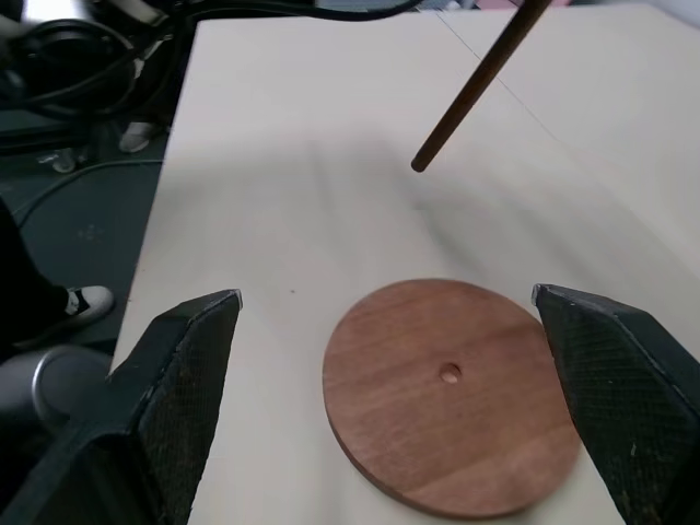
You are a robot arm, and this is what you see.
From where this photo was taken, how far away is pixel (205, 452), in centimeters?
7.8 cm.
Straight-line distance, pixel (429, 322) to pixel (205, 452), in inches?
7.5 in.
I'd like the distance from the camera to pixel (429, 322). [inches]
9.9 in.
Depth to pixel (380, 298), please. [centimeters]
26.4 cm.
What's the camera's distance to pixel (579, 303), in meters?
0.084 m.
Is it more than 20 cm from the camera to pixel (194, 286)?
Yes.
